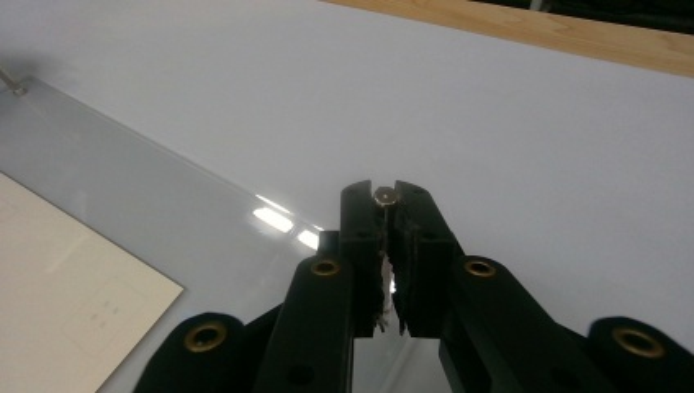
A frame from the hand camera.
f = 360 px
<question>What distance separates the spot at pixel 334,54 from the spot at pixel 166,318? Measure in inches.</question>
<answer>7.9</answer>
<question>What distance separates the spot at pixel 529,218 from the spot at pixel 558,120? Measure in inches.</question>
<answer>2.9</answer>
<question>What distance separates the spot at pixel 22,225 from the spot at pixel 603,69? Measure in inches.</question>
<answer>13.4</answer>
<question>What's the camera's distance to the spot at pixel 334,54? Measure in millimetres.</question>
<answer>257</answer>
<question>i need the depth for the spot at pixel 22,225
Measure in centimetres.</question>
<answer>18.2</answer>
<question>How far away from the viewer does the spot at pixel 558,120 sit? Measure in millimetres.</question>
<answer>194</answer>
